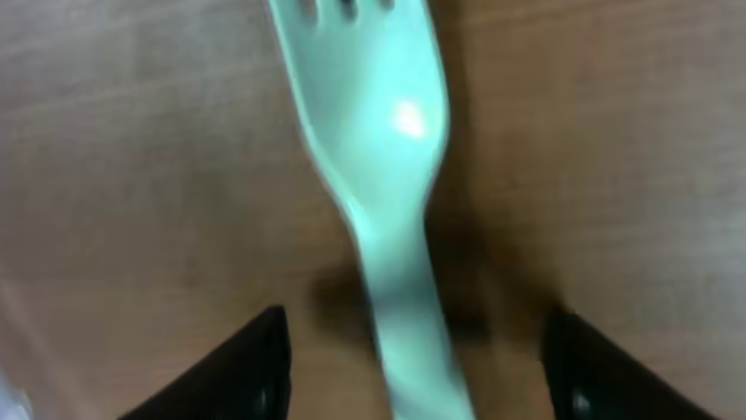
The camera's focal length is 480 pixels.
In the end effector's frame, what displacement reaches the pale mint plastic fork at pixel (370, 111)?
[1] left 0.4 inches, down 1.7 inches, forward 0.2 inches
[2] left 0.4 inches, up 1.7 inches, forward 0.2 inches
=> 2
